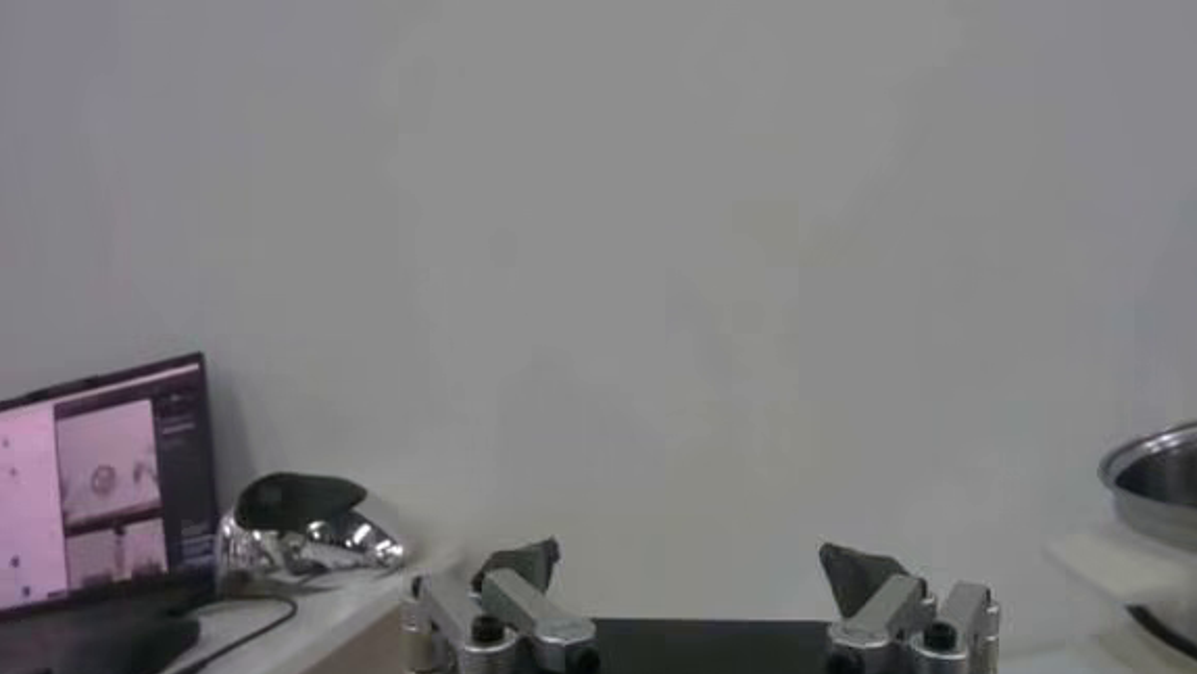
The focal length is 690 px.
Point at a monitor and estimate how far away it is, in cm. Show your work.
Pixel: (107, 478)
Endpoints: (92, 378), (110, 592)
Size in pixels = √((110 - 92)² + (592 - 378)²) = 215 px
Physical size ≈ 25.8 cm
Distance from the camera = focal length · physical size / size in pixels = 690 · 25.8 / 215 = 82.8 cm
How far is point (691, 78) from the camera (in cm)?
70.7
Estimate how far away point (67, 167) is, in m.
0.848
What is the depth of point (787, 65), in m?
0.691
